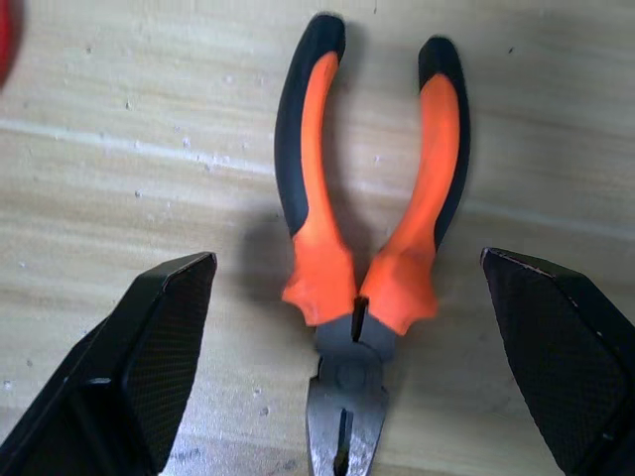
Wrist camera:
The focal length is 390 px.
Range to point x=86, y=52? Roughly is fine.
Somewhere near 13 centimeters.

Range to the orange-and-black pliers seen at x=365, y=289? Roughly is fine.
Somewhere near 11 centimeters.

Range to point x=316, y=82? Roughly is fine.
Somewhere near 11 centimeters.

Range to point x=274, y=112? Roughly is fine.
Somewhere near 13 centimeters.

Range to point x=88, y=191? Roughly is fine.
Somewhere near 12 centimeters.

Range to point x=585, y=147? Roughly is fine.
Somewhere near 13 centimeters.

